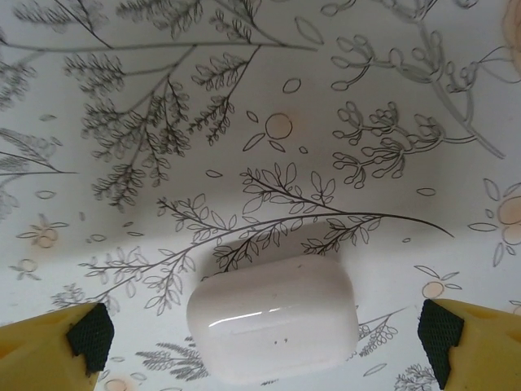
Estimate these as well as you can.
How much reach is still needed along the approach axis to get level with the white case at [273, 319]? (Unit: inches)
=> About 0.4 in
